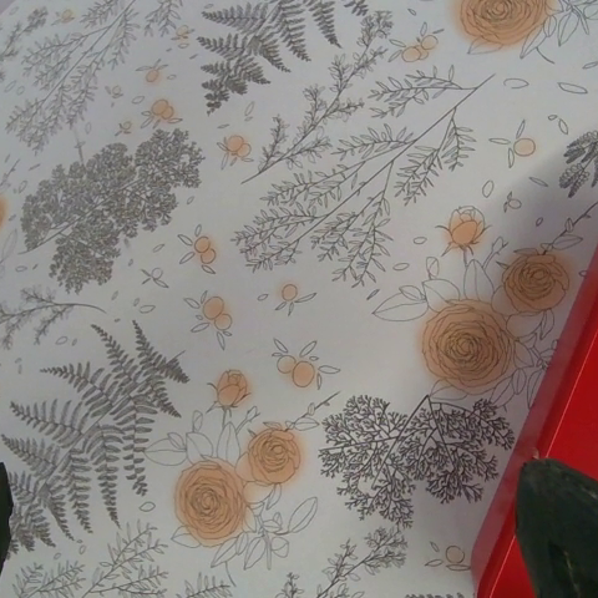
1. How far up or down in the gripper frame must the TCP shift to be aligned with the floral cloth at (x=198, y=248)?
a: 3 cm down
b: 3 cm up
a
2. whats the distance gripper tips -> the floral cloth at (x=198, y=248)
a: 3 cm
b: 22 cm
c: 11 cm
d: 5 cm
b
